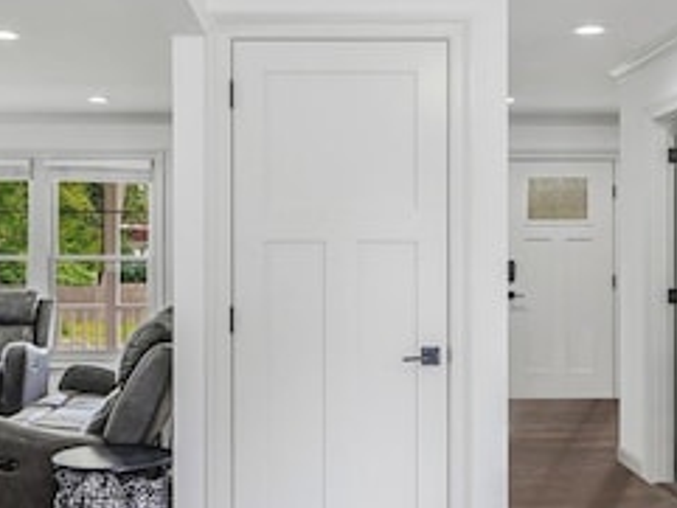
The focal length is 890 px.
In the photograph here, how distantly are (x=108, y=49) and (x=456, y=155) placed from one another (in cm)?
286

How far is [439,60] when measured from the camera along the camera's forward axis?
3.31 m

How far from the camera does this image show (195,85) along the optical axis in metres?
3.32

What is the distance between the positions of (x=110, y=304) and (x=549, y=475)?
4.22 metres

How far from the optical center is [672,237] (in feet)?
17.5

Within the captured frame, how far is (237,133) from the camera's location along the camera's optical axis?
332 cm

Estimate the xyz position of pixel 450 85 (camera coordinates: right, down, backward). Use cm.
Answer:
(41, -62, -330)

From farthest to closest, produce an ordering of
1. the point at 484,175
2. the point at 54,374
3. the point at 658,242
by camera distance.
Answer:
the point at 54,374 > the point at 658,242 > the point at 484,175

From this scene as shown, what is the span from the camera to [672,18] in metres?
4.55

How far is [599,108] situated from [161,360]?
207 inches

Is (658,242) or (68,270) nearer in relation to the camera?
(658,242)

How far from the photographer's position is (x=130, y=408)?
3604mm

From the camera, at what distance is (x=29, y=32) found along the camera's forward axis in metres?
4.89

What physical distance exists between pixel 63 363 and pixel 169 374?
14.8ft

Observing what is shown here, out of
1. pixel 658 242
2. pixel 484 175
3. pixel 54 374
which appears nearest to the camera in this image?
pixel 484 175

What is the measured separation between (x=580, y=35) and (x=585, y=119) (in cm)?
315

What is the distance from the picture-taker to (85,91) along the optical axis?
6707 millimetres

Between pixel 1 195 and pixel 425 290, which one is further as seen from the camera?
pixel 1 195

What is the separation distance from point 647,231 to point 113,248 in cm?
459

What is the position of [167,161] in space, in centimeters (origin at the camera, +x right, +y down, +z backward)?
(-151, -81, -786)

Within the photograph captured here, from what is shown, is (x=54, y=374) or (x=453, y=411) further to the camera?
(x=54, y=374)

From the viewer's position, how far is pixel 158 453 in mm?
3450

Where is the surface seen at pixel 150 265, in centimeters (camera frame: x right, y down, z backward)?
(-166, 10, -784)
